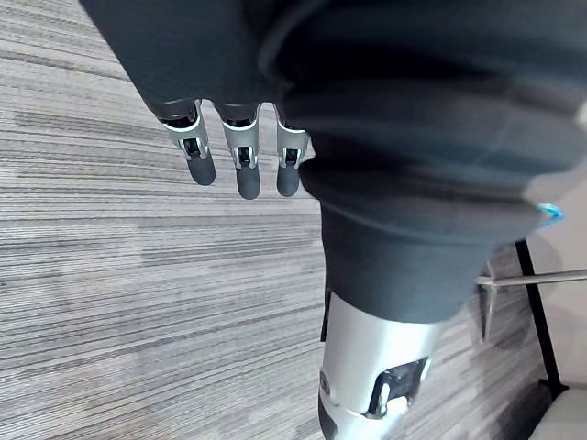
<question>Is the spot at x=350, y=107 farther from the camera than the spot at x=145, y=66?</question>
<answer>No.</answer>
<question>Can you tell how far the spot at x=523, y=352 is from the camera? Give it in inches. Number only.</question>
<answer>45.1</answer>
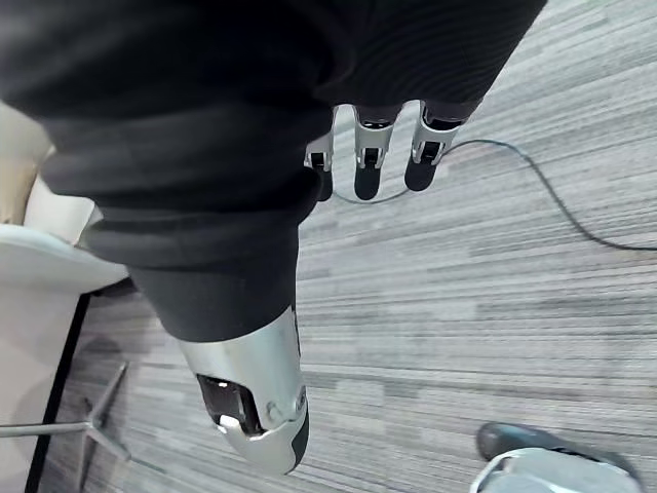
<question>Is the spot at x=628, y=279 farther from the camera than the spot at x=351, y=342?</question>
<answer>No.</answer>
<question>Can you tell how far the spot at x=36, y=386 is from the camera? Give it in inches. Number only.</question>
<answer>53.6</answer>
